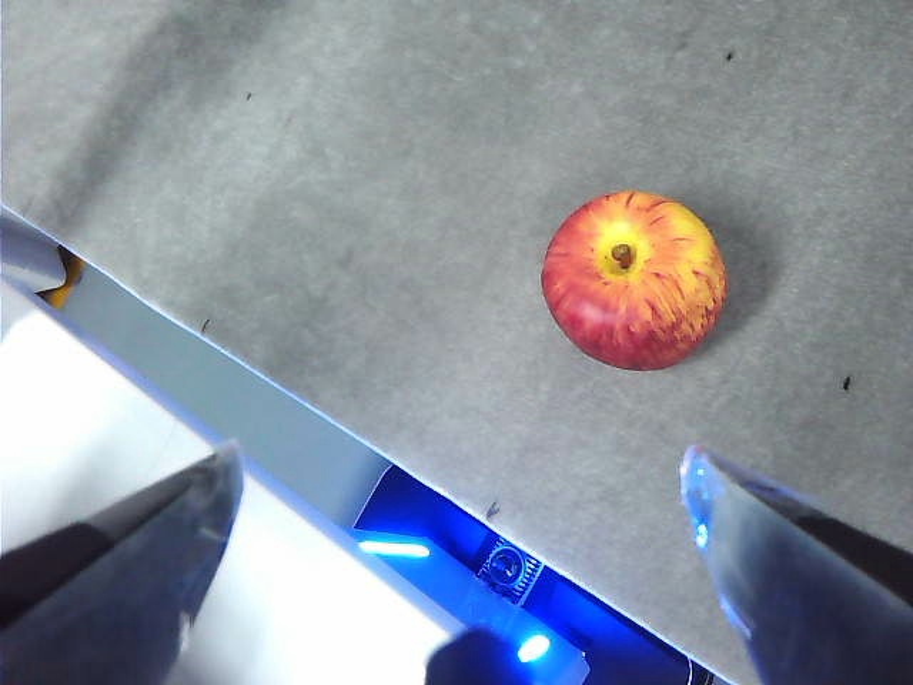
Q1. Estimate the apple at [635, 280]'s real width, not how big it looks in the image.
A) 0.07 m
B) 0.13 m
A1. A)

